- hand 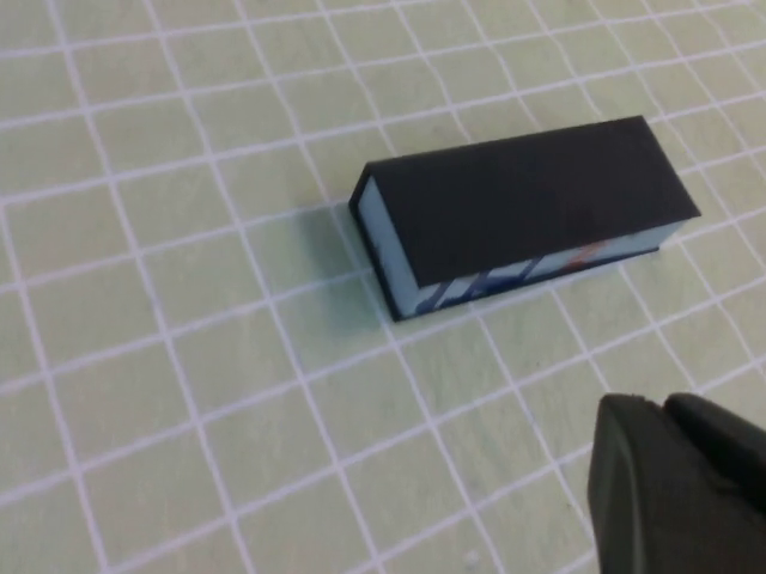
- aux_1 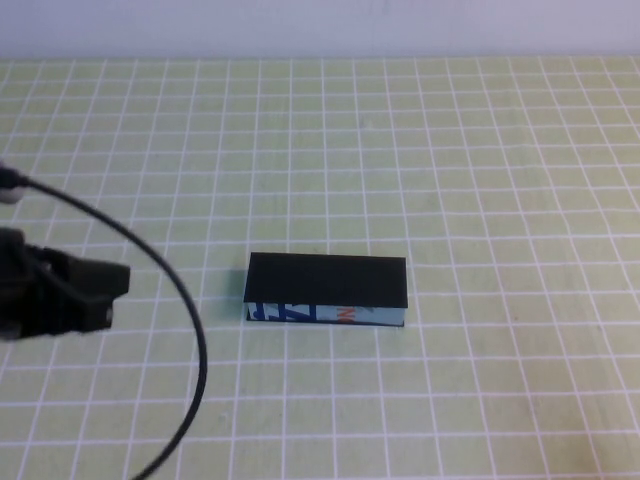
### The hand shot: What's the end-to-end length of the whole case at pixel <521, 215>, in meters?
0.168

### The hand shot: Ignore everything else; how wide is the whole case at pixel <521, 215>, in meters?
0.074

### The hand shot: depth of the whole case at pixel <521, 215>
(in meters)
0.343

